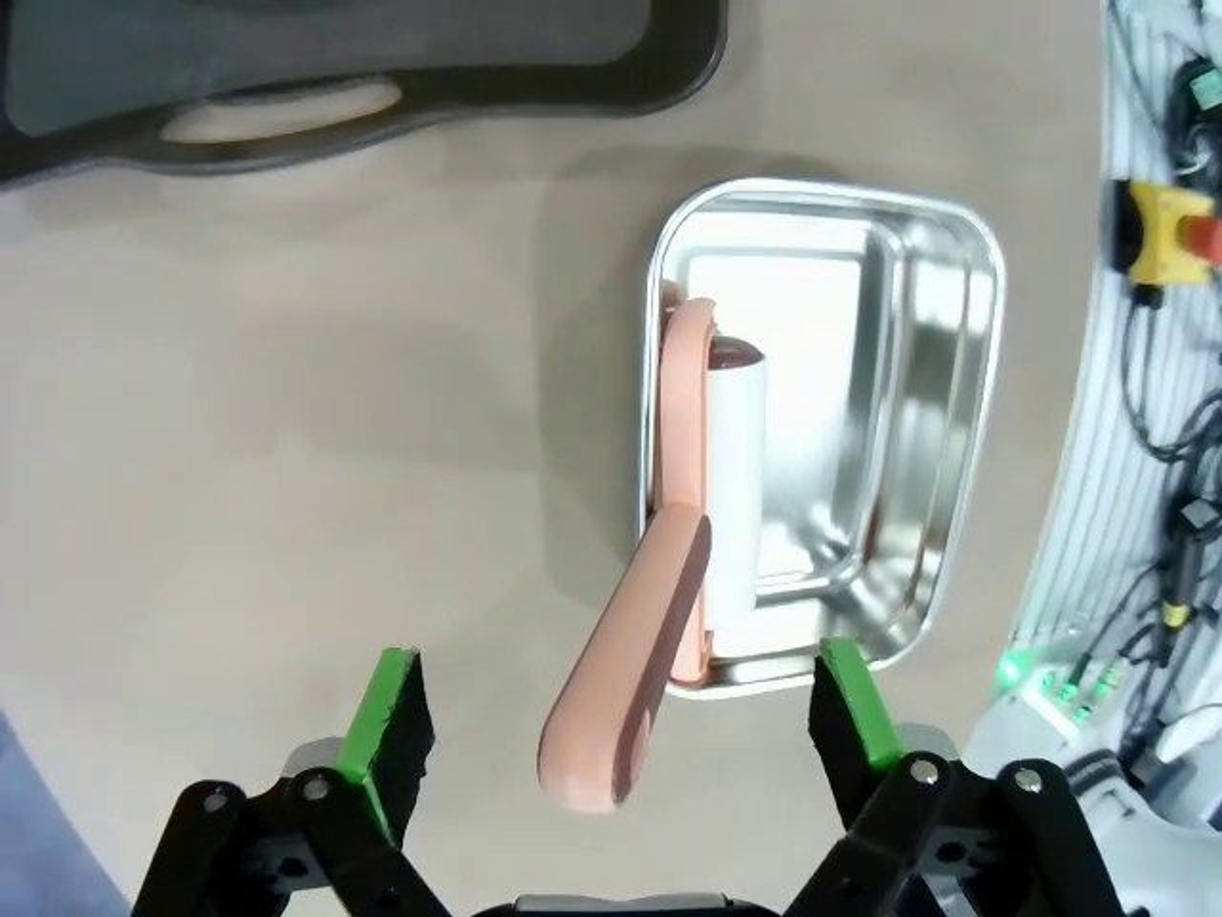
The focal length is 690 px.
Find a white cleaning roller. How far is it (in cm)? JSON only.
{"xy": [736, 363], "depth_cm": 21.8}
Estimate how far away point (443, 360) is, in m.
0.244
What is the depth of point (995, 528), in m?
0.323
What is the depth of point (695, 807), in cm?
36.4
